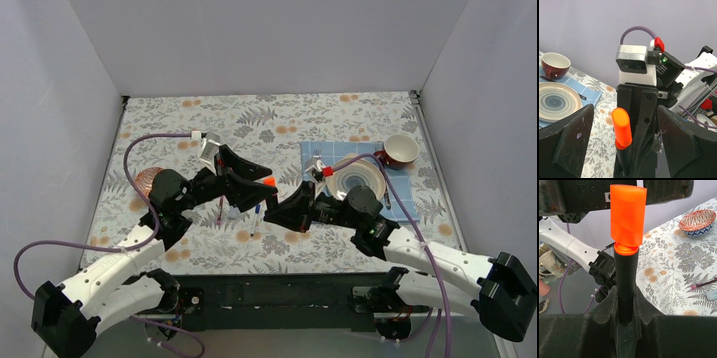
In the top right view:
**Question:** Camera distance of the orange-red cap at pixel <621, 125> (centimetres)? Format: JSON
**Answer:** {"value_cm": 13.4}

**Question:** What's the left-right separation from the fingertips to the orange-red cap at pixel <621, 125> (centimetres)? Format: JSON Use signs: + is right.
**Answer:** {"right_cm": -0.3}

